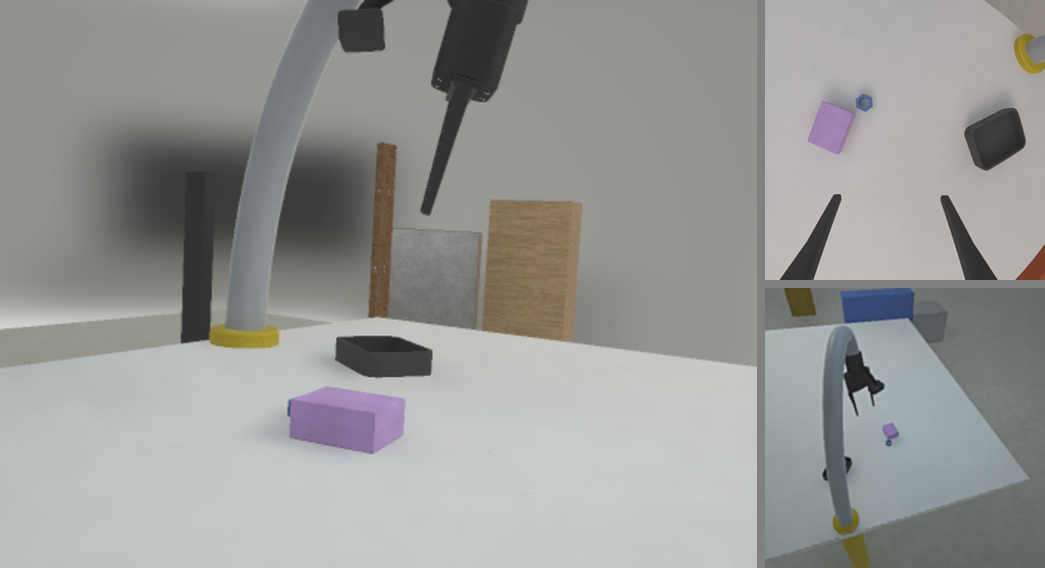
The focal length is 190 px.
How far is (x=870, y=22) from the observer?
28.6cm

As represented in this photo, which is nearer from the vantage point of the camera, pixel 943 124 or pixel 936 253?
pixel 943 124

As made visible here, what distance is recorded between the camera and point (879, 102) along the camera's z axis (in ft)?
0.994

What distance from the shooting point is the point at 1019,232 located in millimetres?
369

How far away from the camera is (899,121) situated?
310 mm

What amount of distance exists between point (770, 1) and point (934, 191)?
53.3 centimetres

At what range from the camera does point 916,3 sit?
291 millimetres

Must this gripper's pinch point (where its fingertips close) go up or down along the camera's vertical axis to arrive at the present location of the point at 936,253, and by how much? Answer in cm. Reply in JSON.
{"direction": "down", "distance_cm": 19.6}

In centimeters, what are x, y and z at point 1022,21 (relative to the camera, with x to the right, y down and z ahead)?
(89.1, -86.2, 99.4)

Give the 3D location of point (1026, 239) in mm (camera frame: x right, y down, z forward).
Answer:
(329, 260, 376)

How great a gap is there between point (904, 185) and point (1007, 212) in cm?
25.0

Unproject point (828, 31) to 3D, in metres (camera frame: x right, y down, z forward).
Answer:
(-0.135, -0.199, 0.279)

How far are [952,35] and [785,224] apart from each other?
0.505 metres

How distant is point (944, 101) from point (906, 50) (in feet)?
0.362

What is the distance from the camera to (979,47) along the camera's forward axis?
0.313 m

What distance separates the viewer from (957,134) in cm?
32.3

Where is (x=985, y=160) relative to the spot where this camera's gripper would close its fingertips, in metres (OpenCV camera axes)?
(0.163, -0.009, 0.190)

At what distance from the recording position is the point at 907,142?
315 millimetres

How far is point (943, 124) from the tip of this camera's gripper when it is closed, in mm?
206

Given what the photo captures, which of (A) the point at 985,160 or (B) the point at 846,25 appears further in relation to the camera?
(A) the point at 985,160

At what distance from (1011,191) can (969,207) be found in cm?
10.5

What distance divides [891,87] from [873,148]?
107 millimetres

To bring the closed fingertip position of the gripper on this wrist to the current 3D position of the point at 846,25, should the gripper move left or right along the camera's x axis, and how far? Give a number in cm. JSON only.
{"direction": "left", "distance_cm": 9.0}

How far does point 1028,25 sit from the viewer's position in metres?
1.002
